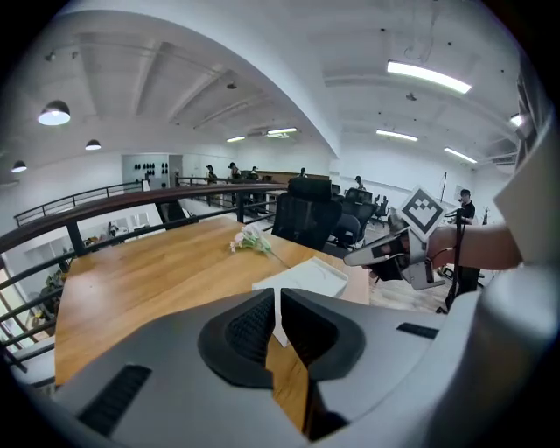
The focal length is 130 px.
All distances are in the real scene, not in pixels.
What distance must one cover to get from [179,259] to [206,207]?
3.880m

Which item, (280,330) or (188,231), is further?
(188,231)

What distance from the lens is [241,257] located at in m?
0.531

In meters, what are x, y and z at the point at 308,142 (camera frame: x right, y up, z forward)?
(1.139, 3.134, 4.498)

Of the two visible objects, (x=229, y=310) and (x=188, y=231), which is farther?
(x=188, y=231)

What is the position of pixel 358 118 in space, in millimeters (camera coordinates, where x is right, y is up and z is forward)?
(2373, 3153, 2948)

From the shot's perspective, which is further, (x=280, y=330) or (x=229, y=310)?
(x=280, y=330)

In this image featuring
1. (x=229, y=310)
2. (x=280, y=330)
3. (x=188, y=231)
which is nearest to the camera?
(x=229, y=310)

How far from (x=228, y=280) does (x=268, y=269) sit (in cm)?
15.1

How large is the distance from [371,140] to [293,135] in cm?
288.0

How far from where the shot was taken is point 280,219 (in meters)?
1.045

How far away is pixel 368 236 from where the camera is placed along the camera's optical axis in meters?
2.911

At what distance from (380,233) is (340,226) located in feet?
9.259

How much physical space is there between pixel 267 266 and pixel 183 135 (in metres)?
6.347

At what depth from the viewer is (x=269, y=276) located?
0.449 m

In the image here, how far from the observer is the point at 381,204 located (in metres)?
3.841

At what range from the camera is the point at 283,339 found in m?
0.225

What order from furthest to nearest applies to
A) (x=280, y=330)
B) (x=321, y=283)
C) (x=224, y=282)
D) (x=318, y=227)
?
1. (x=318, y=227)
2. (x=224, y=282)
3. (x=321, y=283)
4. (x=280, y=330)

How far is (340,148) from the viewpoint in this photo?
160.81 inches

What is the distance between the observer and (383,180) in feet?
12.360

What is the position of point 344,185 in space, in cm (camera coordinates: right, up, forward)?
(242.7, 141.7, 448.0)

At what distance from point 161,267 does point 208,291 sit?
238 mm

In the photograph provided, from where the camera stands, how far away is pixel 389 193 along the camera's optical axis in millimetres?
3779
